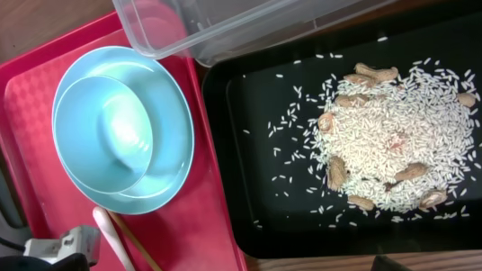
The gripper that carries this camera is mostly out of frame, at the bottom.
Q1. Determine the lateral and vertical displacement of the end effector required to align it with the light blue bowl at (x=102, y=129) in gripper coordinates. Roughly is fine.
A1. left: 0.15 meters, down: 0.04 meters

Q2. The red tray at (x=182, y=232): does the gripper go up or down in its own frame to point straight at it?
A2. down

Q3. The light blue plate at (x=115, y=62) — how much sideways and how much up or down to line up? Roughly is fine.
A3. left: 0.12 meters, up: 0.04 meters

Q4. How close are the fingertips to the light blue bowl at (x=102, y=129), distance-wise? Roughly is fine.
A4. 0.30 meters

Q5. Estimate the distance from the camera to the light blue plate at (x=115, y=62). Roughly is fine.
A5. 0.31 meters

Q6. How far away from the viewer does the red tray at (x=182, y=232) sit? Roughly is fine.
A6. 0.34 meters

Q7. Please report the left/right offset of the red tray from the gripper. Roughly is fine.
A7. left: 0.06 meters

